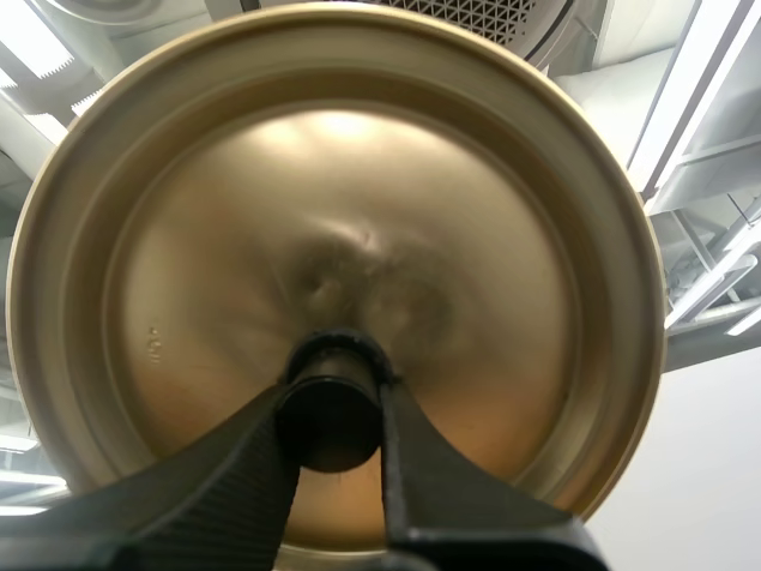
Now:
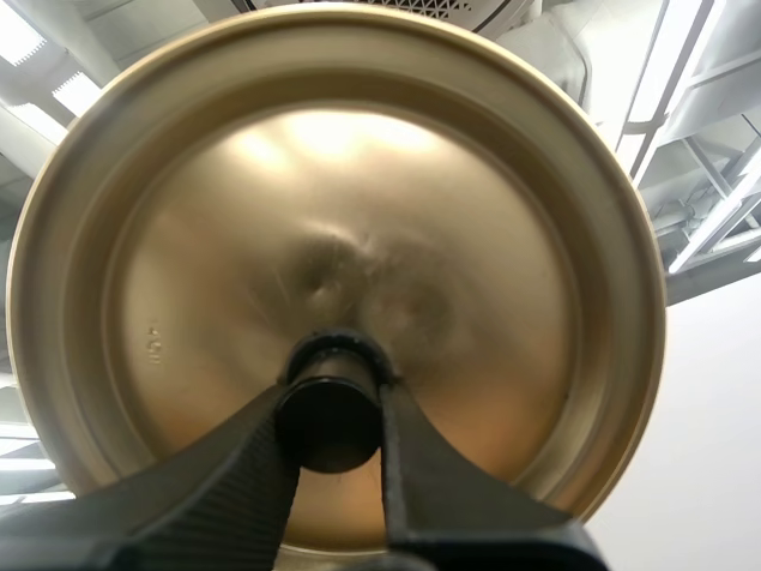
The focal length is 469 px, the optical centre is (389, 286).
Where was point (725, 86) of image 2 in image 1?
[714, 167]
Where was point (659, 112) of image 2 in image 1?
[651, 182]
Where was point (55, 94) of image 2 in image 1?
[74, 107]
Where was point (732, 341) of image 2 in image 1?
[708, 416]
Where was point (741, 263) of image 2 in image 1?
[721, 335]
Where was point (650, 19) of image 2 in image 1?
[646, 99]
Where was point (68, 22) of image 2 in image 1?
[96, 41]
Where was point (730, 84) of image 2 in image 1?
[717, 165]
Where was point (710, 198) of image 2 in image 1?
[694, 269]
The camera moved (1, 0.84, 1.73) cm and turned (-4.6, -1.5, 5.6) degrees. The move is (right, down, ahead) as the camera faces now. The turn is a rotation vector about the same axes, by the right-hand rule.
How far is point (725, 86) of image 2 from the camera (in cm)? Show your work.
In image 1: (714, 167)
Lens distortion: small
With the camera's turn undone = (714, 167) rotated by (4.6, 1.5, -5.6) degrees = (726, 90)
Parallax in y = 90 - 86 = 4 px, too small to triangulate
Estimated depth ≈ 192.8 cm
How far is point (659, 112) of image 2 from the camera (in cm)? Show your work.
In image 1: (651, 182)
Lens distortion: small
With the camera's turn undone = (651, 182) rotated by (4.6, 1.5, -5.6) degrees = (660, 113)
Parallax in x = 660 - 659 = 1 px, too small to triangulate
Estimated depth ≈ 171.8 cm
